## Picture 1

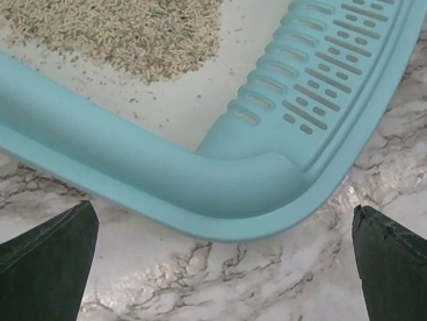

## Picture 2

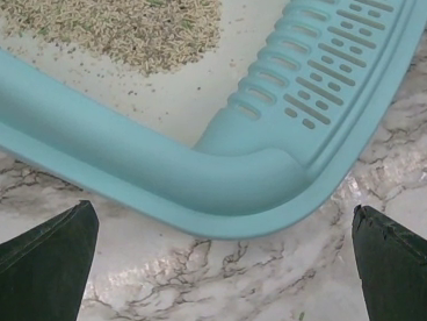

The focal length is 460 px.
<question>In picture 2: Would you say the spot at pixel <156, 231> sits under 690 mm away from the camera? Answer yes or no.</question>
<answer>Yes</answer>
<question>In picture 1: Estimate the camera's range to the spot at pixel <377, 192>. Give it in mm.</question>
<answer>362 mm</answer>
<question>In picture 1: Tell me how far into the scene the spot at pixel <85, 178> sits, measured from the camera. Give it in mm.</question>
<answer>275 mm</answer>
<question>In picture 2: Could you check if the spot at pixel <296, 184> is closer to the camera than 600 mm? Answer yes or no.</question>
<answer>Yes</answer>
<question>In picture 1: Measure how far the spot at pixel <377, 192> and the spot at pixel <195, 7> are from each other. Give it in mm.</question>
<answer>226 mm</answer>
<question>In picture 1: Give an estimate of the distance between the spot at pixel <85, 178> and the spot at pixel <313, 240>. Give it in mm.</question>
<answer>181 mm</answer>
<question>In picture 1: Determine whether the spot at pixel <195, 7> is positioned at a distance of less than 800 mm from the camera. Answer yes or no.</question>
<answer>Yes</answer>
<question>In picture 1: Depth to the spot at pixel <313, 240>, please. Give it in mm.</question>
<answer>353 mm</answer>
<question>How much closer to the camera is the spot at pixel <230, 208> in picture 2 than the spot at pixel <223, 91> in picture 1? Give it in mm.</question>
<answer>136 mm</answer>
